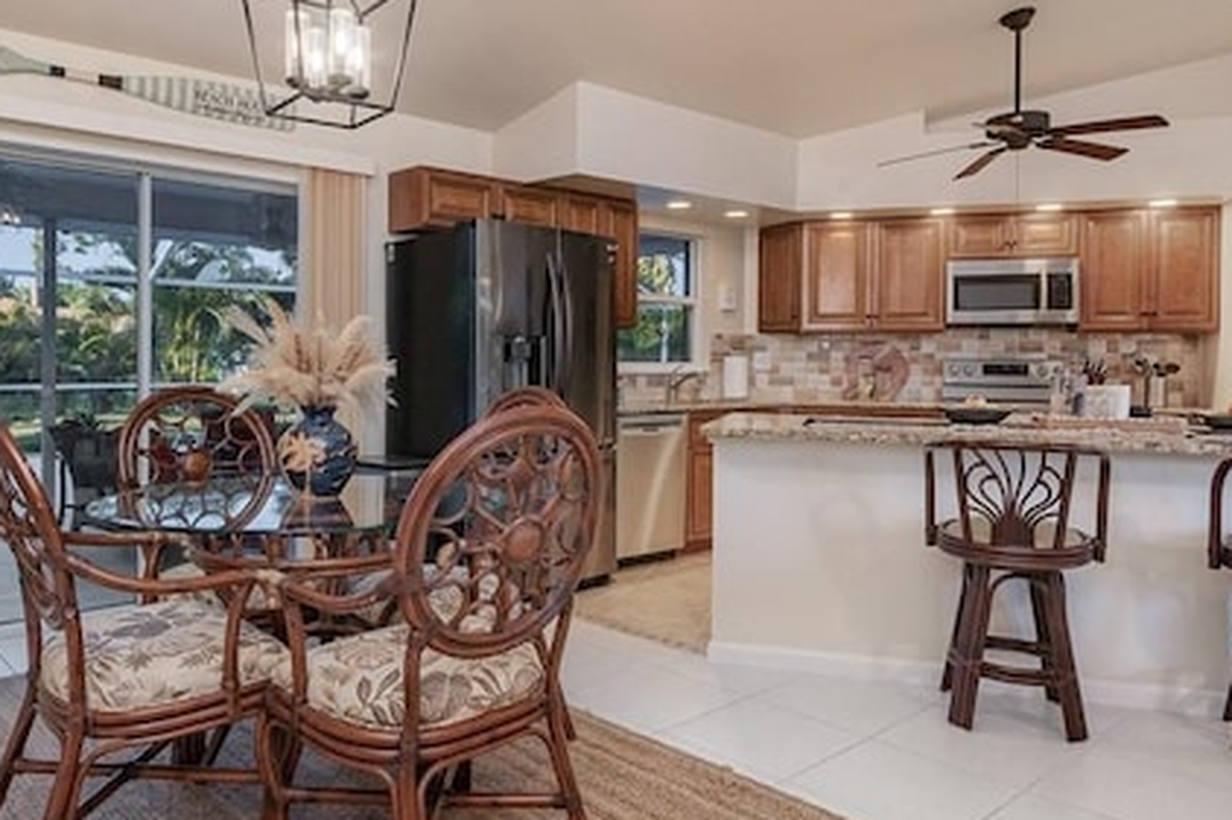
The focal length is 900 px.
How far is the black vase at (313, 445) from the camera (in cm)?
244.3
